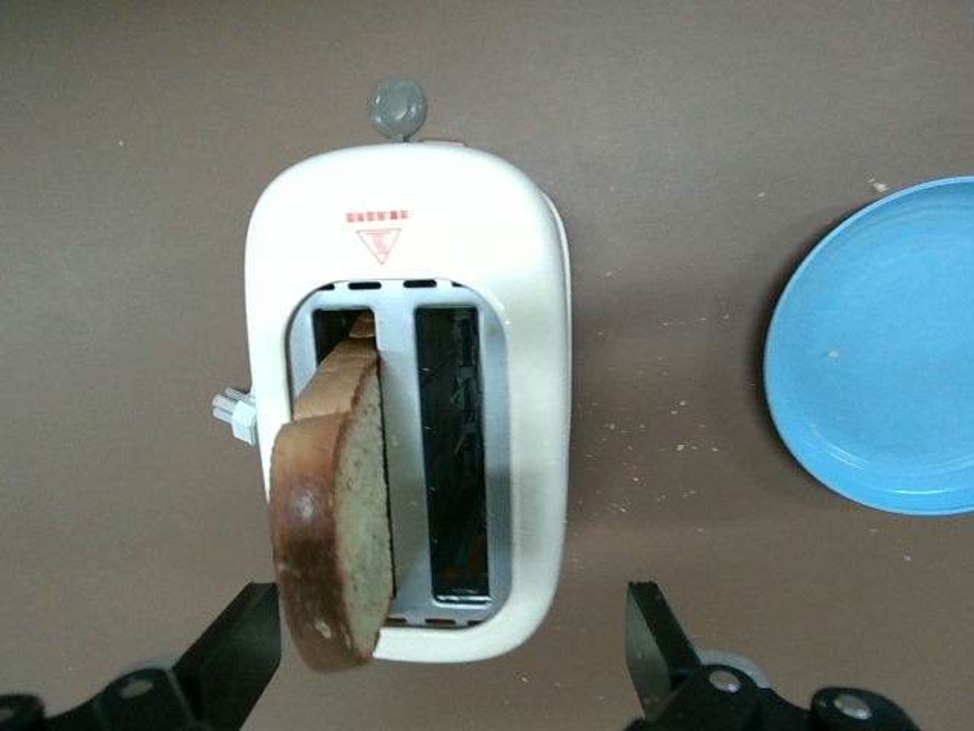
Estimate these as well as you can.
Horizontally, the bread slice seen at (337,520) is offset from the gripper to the left.
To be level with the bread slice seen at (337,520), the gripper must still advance 20 mm.
